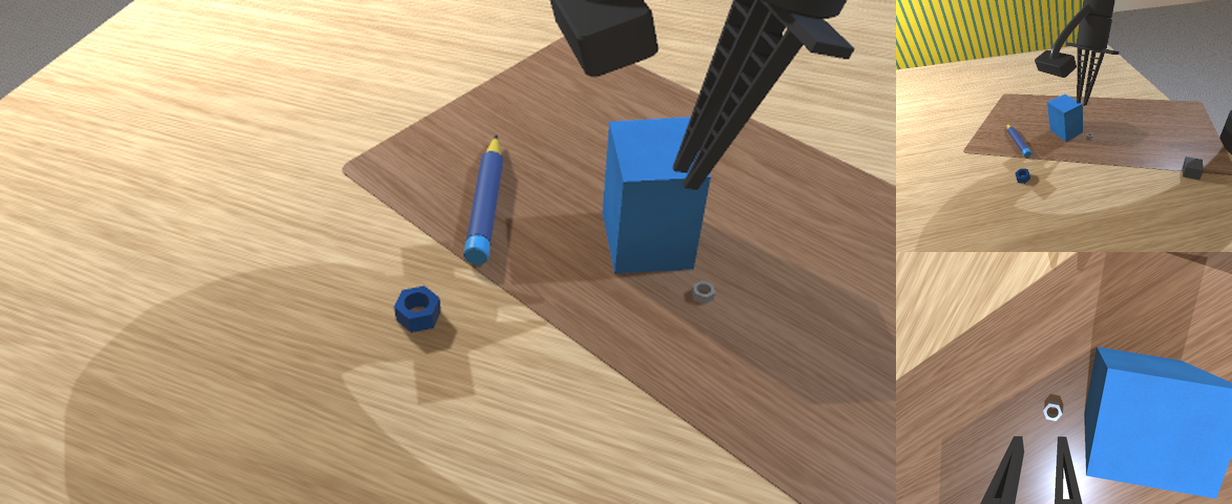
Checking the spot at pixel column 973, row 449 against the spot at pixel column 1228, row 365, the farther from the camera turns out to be the spot at pixel column 973, row 449.
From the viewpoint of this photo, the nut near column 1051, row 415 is 194 millimeters away.
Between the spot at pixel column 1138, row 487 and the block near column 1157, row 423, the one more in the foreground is the block near column 1157, row 423.
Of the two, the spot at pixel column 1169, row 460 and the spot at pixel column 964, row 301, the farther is the spot at pixel column 964, row 301.
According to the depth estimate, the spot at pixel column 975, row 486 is 218 millimeters from the camera.
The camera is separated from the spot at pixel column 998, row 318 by 184 millimeters.
